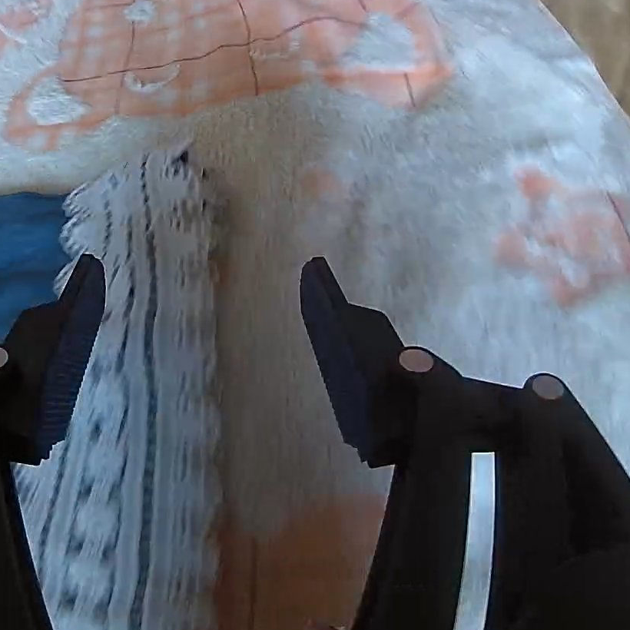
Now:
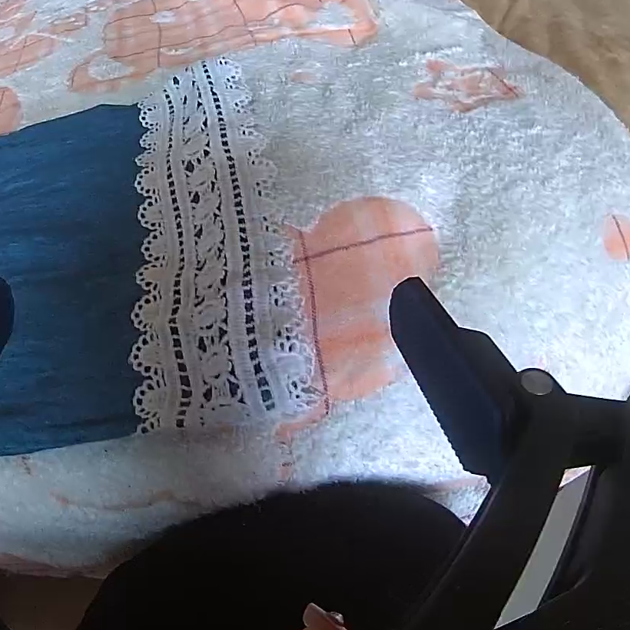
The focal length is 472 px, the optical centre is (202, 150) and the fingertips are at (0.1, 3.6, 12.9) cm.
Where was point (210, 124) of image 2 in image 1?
[136, 305]
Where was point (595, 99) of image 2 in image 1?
out of view
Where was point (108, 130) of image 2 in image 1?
[22, 244]
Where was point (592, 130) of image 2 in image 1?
out of view
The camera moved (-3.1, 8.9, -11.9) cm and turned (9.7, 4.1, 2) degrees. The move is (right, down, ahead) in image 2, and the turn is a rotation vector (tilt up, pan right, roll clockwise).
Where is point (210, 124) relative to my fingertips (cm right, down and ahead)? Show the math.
Same point in image 1: (136, 305)
Lens distortion: small
Corrected for the turn = (136, 305) rotated by (-9.7, -4.1, -2) degrees = (102, 406)
Disparity in y = 406 - 124 = 282 px
Pixels from centre = 406 - 150 = 256 px
Depth = (focal length * move down - pixels from centre * move ahead) / disparity = (472 * 8.9 - 256 * (-11.9)) / 282 = (4200.8 - (-3046.4)) / 282 = 7247.2 / 282 = 25.7 cm
Right of the camera = (x - centre x) * depth / focal length = (210 - 202) * 25.7 / 472 = 0.4 cm
Down from the camera = (y - centre y) * depth / focal length = (124 - 150) * 25.7 / 472 = -1.4 cm
Offset = (right, down, depth) - fingertips = (0.4, -1.4, 25.7) - (0.1, 3.6, 12.9) = (0.3, -5.0, 12.8) cm
Between the fingers? no
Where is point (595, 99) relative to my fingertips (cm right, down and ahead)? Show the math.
Same point in image 1: out of view, so can't triangulate
Estimated depth ≈ 19.5 cm
Right of the camera ≈ 22.0 cm
Down from the camera ≈ -2.9 cm
Offset = (right, down, depth) - fingertips = (22.0, -2.9, 19.5) - (0.1, 3.6, 12.9) = (21.9, -6.5, 6.6) cm
Between the fingers? no
